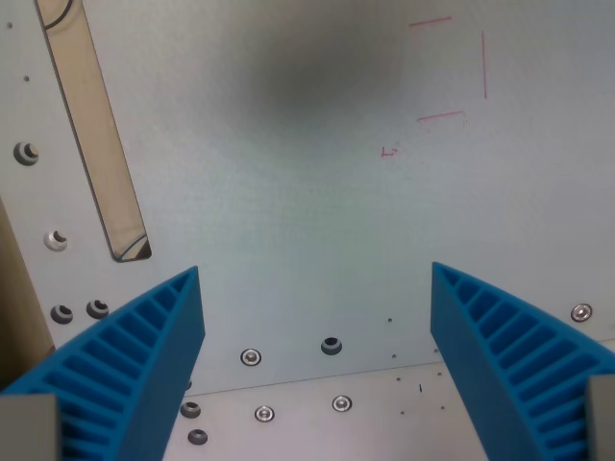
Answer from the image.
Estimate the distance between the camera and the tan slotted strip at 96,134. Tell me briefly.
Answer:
About 32.9cm.
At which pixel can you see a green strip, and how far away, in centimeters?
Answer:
I'd need a view that shows the green strip, and this one doesn't.
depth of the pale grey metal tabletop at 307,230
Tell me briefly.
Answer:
35.6cm.
